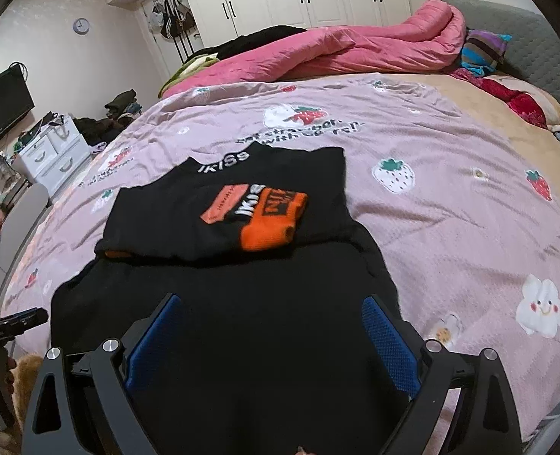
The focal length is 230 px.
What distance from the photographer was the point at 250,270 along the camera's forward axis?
21.4cm

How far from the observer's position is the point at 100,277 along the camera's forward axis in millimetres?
237

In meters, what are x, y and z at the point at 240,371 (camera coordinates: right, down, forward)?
(-0.028, 0.107, 0.147)

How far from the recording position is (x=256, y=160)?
1.180ft

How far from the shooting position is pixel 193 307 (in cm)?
19.1

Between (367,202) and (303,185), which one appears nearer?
(367,202)

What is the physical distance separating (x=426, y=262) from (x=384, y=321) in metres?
0.11

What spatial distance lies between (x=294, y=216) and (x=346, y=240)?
2.28 inches

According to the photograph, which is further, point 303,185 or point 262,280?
point 303,185

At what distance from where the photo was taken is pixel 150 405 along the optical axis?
0.431ft

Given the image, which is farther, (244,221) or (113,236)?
(113,236)

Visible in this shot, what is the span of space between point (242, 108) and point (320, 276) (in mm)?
549

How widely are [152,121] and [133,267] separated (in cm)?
64.8

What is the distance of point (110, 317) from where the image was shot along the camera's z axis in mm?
192

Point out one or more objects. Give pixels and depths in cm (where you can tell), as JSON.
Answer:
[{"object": "round wall clock", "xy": [81, 25]}, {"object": "striped cushion", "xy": [482, 49]}, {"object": "crumpled pink duvet", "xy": [350, 48], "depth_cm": 74.9}, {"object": "black garment", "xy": [235, 294], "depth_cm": 19.6}]

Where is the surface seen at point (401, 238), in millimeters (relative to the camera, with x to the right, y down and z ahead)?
(122, 11, 212)

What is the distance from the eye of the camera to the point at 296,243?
0.23 meters

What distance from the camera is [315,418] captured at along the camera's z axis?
113 mm
